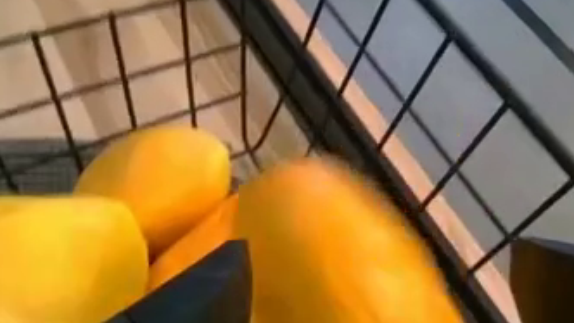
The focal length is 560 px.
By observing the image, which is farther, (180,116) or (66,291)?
(180,116)

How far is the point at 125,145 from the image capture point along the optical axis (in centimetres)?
22.7

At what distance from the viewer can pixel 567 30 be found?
5.453 ft

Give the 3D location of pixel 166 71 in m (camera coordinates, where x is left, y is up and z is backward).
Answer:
(0.064, 0.048, -0.309)

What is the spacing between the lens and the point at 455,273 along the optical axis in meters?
0.243

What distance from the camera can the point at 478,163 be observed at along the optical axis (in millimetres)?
1344

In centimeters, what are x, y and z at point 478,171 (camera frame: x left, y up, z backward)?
(-46.8, -2.5, -133.2)

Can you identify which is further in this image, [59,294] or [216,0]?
[216,0]

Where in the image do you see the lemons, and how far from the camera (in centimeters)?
(28, 268), 16.0 centimeters

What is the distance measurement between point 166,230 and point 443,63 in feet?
4.604

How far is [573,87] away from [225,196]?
156.1 centimetres

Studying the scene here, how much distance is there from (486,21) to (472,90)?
30.5cm

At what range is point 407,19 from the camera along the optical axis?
5.242 feet

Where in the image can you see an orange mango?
(363,311)

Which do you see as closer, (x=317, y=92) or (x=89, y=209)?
(x=89, y=209)

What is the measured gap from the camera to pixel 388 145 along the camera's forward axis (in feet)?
0.986

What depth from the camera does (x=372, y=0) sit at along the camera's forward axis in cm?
161.6

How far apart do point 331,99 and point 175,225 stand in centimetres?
11.0

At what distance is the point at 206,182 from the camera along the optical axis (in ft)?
0.729
